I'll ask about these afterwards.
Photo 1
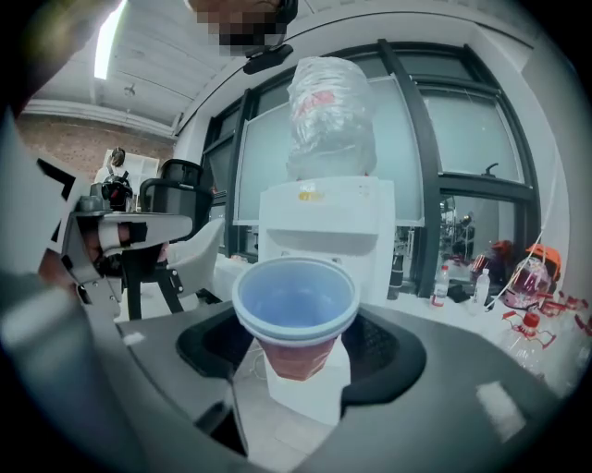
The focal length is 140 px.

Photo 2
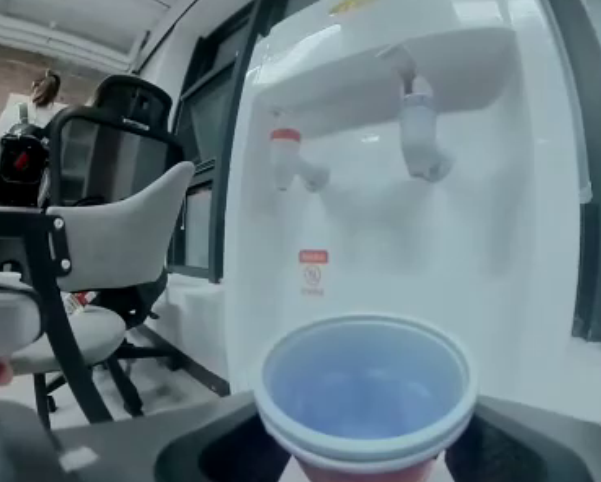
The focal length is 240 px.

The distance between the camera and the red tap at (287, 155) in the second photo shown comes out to 19.9 centimeters.
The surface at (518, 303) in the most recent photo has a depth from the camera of 10.3 centimeters.
